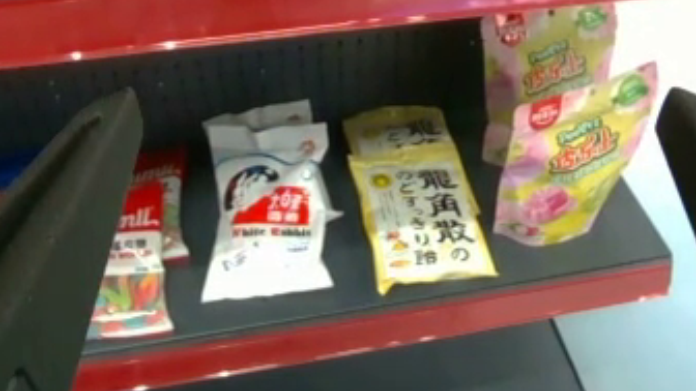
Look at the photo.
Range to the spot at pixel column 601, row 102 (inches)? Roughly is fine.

26 inches

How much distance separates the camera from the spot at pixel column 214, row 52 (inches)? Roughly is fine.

32 inches

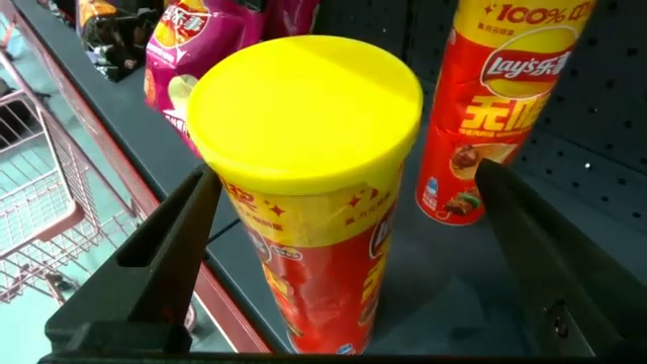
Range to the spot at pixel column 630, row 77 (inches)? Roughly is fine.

9 inches

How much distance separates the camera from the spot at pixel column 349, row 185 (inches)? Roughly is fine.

3 inches

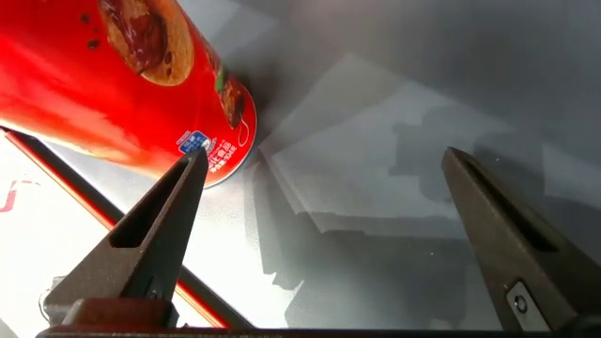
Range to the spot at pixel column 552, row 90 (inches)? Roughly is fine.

5 inches

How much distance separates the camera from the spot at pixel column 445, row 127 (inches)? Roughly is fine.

6 inches

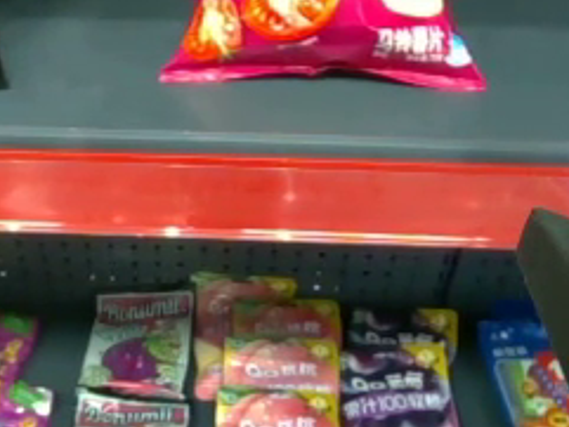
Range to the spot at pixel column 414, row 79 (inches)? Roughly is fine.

17 inches

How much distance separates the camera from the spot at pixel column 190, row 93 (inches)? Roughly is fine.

16 inches

